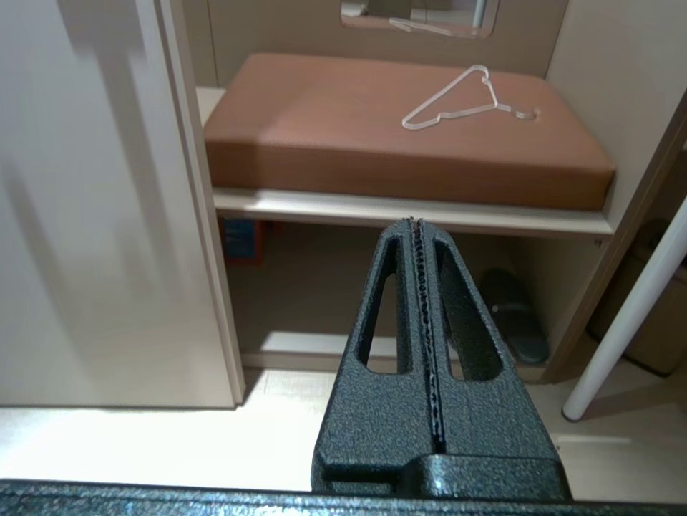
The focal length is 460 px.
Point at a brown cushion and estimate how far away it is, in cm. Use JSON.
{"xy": [305, 133], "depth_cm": 74.6}
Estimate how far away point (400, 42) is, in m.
1.045
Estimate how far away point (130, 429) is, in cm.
88.3
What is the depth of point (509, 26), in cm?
102.6
